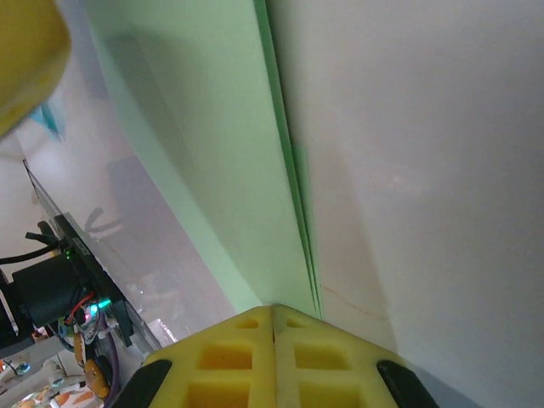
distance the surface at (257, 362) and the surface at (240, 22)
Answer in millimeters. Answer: About 64 mm.
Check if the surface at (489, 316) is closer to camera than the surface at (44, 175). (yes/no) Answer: Yes.
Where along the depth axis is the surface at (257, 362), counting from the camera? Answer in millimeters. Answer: About 64 mm.
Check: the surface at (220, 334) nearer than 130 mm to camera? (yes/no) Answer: Yes.
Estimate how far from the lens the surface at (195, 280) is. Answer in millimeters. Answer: About 135 mm.
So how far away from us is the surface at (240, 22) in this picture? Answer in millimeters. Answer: About 61 mm.
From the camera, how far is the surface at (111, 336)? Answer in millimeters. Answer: About 351 mm.
